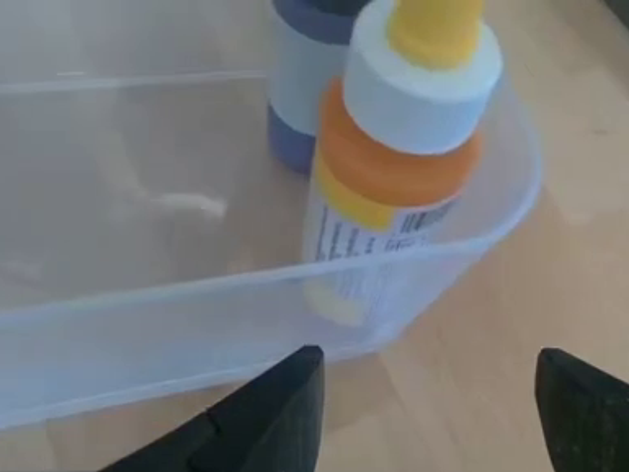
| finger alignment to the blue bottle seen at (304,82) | left 35 millimeters and up 59 millimeters |
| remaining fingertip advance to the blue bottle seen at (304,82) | 82 millimeters |
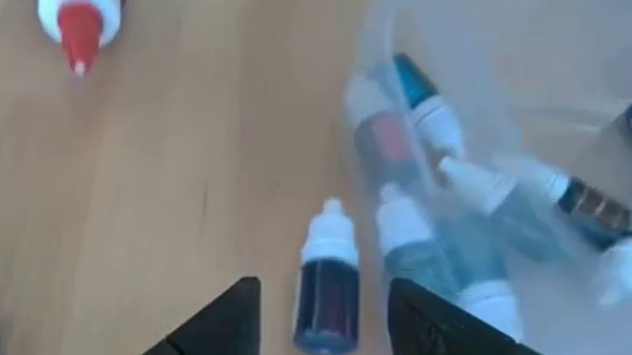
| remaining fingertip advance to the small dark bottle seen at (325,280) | 30 millimeters |
